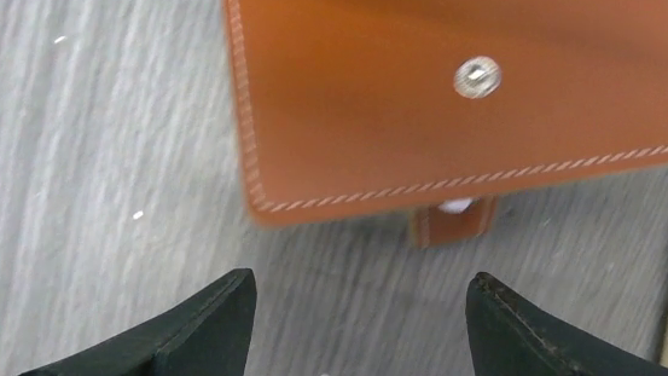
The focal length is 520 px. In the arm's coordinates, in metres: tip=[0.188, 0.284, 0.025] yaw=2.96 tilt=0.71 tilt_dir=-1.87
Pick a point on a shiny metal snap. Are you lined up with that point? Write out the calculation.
Shiny metal snap: pixel (477, 75)
Going straight down, the gripper lands at: (352, 270)
Error right in the picture ≈ 0.023 m
Error up in the picture ≈ 0.054 m
Picture right, in the arm's axes = (cos(yaw), sin(yaw)) = (cos(2.96), sin(2.96)) = (-0.984, 0.181)
Picture up, in the arm's axes = (-sin(yaw), cos(yaw)) = (-0.181, -0.984)
Move = error right × picture right + error up × picture up = 0.023 × (-0.984, 0.181) + 0.054 × (-0.181, -0.984) = (-0.032, -0.049) m
Goal = tip + move = (0.188, 0.284) + (-0.032, -0.049) = (0.156, 0.235) m
Distance to move = √((-0.032)² + (-0.049)²) = 0.059 m
Lined up (within 0.02 m)? 0.059 ≥ 0.02, so no
